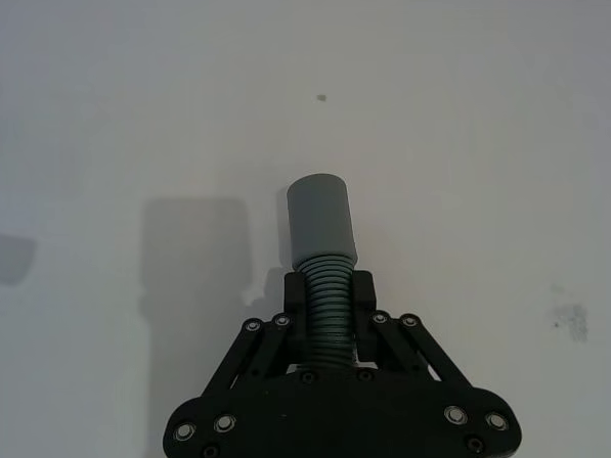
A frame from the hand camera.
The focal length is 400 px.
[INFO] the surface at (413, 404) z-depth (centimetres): 10
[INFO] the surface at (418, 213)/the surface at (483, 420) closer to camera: surface at (483, 420)
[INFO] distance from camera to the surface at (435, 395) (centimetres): 11
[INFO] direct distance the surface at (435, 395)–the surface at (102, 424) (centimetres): 13
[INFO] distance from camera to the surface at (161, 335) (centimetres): 18
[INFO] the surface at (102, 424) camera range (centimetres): 16
